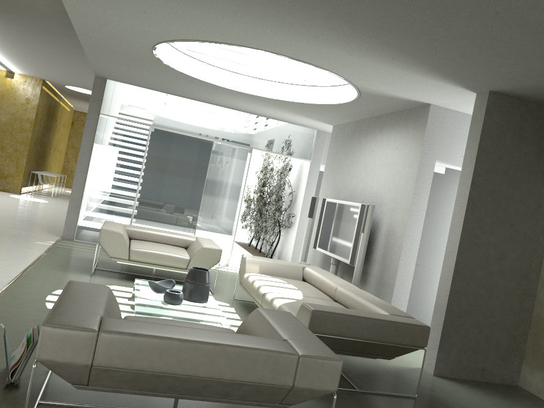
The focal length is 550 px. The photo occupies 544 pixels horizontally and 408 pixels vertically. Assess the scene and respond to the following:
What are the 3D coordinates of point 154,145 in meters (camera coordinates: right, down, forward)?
(-1.97, -0.98, 9.19)

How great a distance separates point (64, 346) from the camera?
2.49 metres

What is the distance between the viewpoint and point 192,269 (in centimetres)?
525

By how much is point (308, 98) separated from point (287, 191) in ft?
12.2

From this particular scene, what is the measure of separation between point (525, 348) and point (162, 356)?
4075 millimetres

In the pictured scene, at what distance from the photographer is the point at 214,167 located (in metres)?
9.44

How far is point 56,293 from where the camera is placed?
5364mm

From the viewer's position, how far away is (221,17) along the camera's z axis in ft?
14.7

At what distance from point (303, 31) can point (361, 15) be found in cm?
73

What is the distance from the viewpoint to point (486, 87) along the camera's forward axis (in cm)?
495

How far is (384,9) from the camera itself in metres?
3.60

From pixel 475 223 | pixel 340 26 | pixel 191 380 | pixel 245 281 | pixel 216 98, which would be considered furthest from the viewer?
pixel 216 98

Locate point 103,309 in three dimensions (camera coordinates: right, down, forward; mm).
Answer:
(-888, 556, 2901)

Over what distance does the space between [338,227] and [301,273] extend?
3.52 ft

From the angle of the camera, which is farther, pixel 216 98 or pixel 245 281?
pixel 216 98

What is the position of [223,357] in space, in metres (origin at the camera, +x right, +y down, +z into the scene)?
(-0.23, 0.75, 2.67)

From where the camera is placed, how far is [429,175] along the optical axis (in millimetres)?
6083

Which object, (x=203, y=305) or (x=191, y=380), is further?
(x=203, y=305)

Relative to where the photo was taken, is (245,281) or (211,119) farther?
(211,119)

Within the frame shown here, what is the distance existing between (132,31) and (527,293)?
15.5 feet

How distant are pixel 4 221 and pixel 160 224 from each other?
2772mm

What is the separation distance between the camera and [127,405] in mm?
3155

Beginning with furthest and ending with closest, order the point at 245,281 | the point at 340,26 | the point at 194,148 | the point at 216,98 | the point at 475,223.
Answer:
1. the point at 194,148
2. the point at 216,98
3. the point at 245,281
4. the point at 475,223
5. the point at 340,26
